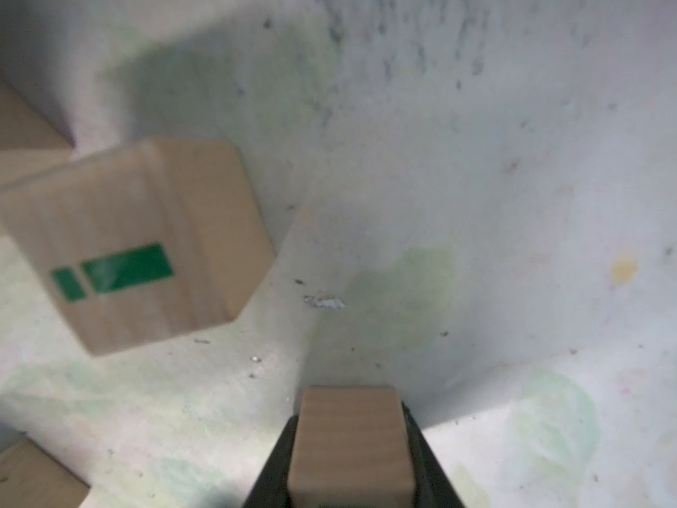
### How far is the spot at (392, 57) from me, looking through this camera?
Roughly 6 centimeters from the viewpoint.

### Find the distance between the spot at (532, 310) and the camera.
8 centimeters or so.

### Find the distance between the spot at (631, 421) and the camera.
It's roughly 9 centimeters from the lens.

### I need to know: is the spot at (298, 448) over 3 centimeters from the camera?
yep

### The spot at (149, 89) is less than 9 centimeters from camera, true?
yep

